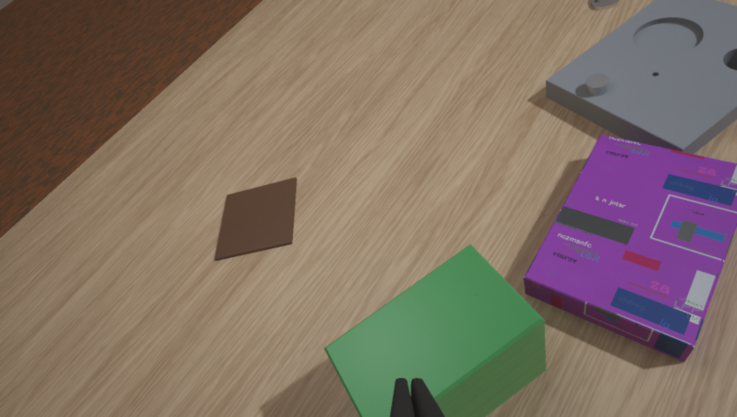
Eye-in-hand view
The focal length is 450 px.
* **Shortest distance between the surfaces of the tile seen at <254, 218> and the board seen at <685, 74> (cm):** 22.1
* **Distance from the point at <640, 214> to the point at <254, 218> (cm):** 28.6
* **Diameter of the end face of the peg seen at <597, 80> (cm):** 1.5
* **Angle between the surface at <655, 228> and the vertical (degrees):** 90
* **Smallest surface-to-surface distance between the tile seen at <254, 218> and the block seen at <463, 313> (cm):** 13.4
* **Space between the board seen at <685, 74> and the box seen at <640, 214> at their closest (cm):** 0.6
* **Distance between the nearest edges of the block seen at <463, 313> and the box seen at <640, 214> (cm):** 2.2
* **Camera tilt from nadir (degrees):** 41
